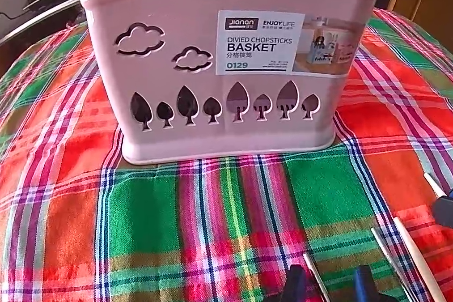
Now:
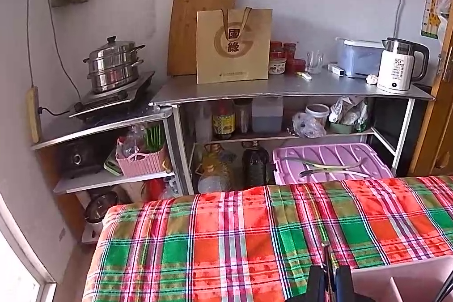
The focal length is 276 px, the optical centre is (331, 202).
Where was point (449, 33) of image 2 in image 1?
out of view
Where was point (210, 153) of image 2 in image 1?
hidden
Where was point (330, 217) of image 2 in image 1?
hidden
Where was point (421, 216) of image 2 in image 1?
hidden
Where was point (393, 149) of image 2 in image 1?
hidden
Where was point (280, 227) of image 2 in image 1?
hidden
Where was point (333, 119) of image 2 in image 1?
out of view
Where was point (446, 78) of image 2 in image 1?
out of view
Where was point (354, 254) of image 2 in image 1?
hidden
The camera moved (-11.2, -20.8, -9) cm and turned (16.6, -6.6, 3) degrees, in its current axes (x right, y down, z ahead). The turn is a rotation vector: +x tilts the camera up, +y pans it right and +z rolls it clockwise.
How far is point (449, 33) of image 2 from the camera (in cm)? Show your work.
Same point in image 1: out of view, so can't triangulate
Depth ≈ 100.2 cm
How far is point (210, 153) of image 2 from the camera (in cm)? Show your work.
Same point in image 1: hidden, so can't triangulate
Depth ≈ 136.2 cm
